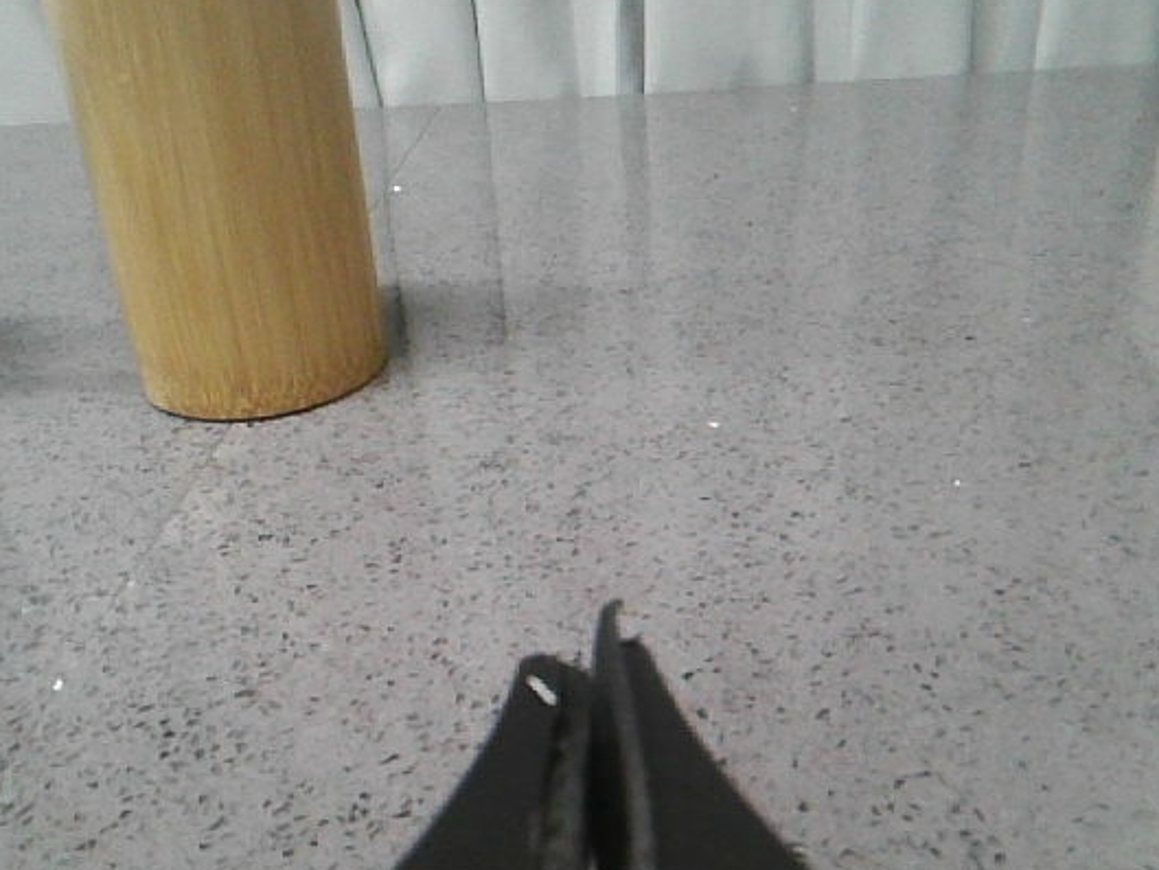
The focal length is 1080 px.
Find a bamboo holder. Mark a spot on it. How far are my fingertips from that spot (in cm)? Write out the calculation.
Where the fingertips would meet: pixel (594, 733), depth ≈ 11.7 cm
Bamboo holder: pixel (202, 51), depth ≈ 28.6 cm
Forward = object depth − fingertip depth = 28.6 − 11.7 = 16.9 cm
Right of the fingertips ≈ -9.9 cm
Down from the fingertips ≈ -13.3 cm
Distance = √(forward² + right² + down²) = √(16.9² + (-9.9)² + (-13.3)²) = 23.7 cm
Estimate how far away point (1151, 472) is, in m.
0.281
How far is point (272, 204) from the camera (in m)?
0.310
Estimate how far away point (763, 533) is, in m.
0.267
